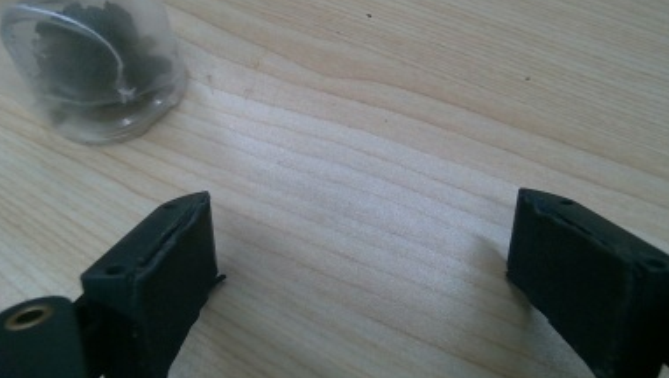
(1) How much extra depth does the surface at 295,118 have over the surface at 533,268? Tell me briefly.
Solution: Close to 4.7 cm.
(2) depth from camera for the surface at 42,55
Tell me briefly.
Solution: Maybe 10.3 cm.
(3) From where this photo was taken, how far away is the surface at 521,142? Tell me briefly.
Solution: 12.5 cm.
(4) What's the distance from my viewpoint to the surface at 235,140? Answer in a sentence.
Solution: The camera is 12.4 cm from the surface at 235,140.
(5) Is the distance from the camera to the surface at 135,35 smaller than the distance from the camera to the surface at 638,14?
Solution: Yes
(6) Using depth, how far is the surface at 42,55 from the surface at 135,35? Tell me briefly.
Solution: Roughly 2.5 cm.
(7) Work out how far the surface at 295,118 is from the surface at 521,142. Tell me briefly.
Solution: Straight line: 7.5 cm.
